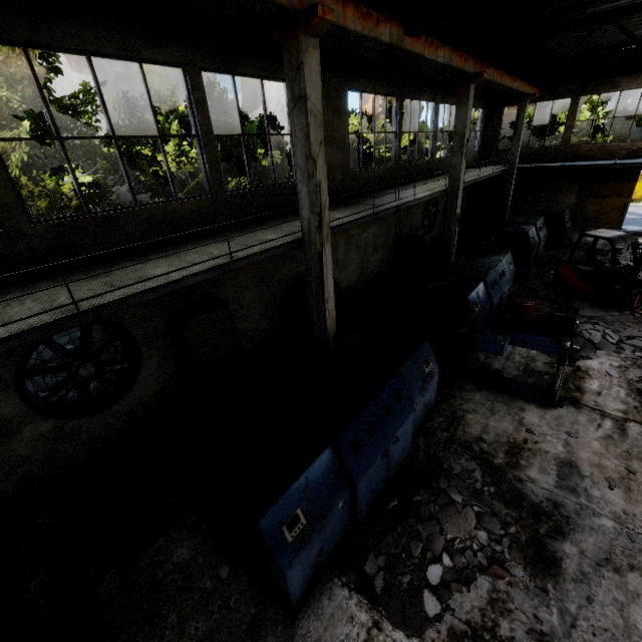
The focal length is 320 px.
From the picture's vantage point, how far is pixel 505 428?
280 inches

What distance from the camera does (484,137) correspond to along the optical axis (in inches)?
900

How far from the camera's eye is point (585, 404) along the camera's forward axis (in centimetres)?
756

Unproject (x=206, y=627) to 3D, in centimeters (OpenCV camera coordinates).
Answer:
(-159, 426, 446)

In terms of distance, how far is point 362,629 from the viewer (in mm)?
4312

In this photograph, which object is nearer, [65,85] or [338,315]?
[338,315]

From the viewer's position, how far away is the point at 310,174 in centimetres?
649

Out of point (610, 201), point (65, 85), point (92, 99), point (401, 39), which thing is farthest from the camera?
point (65, 85)

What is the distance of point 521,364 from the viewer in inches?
357

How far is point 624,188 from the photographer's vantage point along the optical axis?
19672 mm

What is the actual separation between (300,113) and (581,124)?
44890 mm

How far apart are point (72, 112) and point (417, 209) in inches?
587

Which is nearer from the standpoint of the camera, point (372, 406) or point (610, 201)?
point (372, 406)

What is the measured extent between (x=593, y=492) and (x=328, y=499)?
486 cm

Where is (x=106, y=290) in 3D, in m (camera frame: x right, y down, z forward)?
(-3.36, -0.48, 5.03)

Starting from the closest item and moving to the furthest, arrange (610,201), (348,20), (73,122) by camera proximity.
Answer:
(348,20) → (73,122) → (610,201)

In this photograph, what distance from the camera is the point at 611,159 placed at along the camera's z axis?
1933 cm

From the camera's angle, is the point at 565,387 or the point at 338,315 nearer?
the point at 565,387

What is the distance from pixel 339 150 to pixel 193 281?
8336 mm

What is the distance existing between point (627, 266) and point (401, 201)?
339 inches

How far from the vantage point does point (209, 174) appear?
25.8 feet

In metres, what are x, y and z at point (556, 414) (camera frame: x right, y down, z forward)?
(5.39, 2.15, 7.36)

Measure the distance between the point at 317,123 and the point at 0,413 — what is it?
26.3ft
